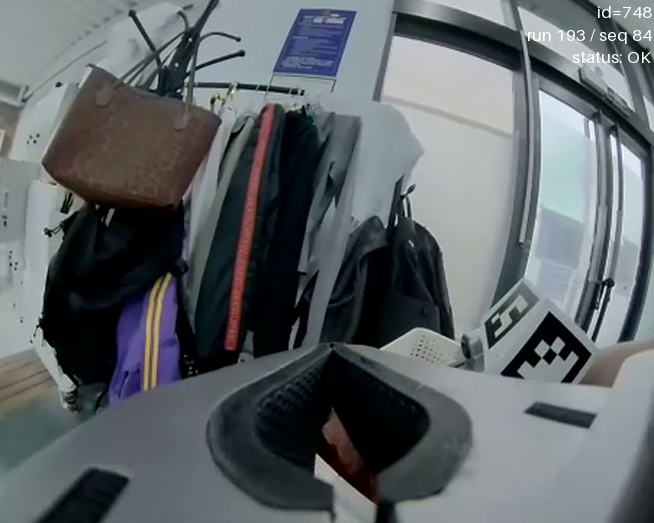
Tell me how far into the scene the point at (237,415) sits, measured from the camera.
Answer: That's 0.058 metres.
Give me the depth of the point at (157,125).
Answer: 0.342 metres, roughly.
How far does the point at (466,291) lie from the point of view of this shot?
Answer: The camera is 1.100 metres from the point at (466,291).
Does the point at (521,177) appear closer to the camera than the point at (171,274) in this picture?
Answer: No.
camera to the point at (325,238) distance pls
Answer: Somewhere near 0.516 metres.
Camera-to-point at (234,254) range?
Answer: Depth: 0.478 metres.
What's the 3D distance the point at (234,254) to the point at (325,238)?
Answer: Roughly 0.216 metres.
